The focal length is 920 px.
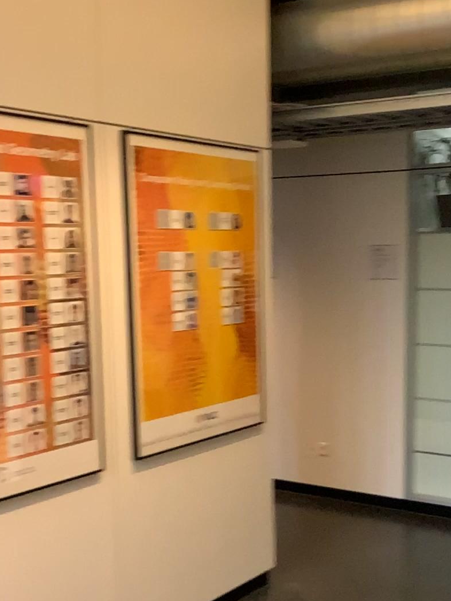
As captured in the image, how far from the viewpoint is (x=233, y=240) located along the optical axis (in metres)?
4.29

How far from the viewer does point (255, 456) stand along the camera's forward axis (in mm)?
4436

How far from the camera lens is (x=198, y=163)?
403 centimetres

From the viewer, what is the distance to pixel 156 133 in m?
3.77

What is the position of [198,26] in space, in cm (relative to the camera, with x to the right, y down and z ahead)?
(-11, -117, 403)

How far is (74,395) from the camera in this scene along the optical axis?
343cm

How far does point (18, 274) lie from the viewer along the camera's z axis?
3.20 meters

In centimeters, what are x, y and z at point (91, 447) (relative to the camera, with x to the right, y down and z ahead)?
(-51, 56, 351)

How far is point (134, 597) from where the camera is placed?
3.72 meters

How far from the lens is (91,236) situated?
3464 mm

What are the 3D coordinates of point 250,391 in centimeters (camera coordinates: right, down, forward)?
(12, 44, 442)

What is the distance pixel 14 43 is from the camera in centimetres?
318
